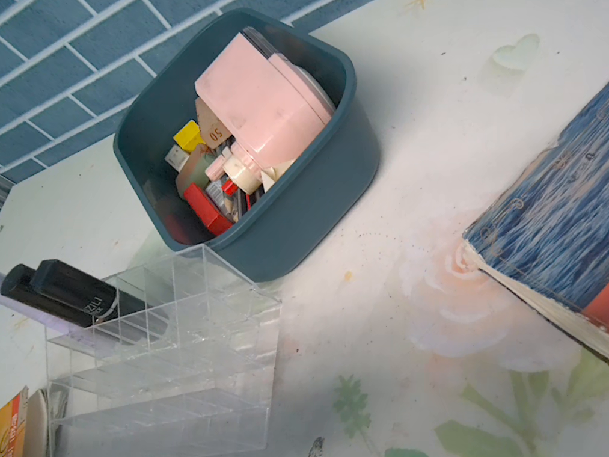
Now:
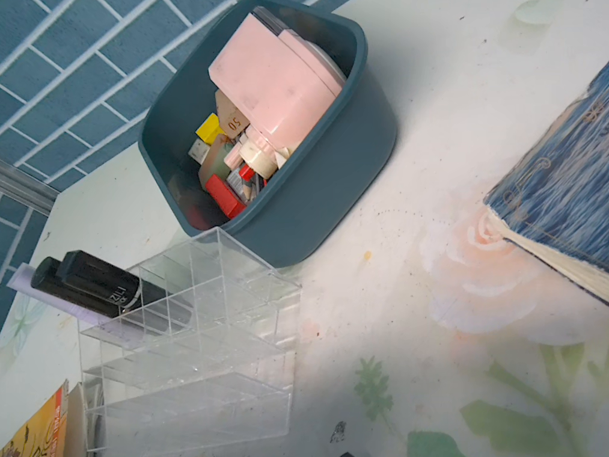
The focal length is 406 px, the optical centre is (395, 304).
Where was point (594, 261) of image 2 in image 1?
[560, 299]
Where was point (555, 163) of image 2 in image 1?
[527, 204]
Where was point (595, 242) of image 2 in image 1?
[561, 281]
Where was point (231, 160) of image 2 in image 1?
[212, 172]
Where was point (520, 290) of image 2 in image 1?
[492, 319]
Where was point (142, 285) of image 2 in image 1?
[119, 296]
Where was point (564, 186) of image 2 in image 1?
[535, 226]
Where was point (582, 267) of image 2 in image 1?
[549, 303]
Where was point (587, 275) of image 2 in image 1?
[553, 310]
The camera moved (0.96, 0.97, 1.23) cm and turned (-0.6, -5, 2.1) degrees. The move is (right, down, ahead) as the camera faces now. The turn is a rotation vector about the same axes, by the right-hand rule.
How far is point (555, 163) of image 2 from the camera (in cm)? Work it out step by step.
Match in image 1: (527, 204)
Lens distortion: small, but non-square pixels can throw off triangulation
Estimated depth ≈ 20.6 cm
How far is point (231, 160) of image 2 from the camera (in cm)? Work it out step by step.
Match in image 1: (212, 172)
Lens distortion: small, but non-square pixels can throw off triangulation
Estimated depth ≈ 32.1 cm
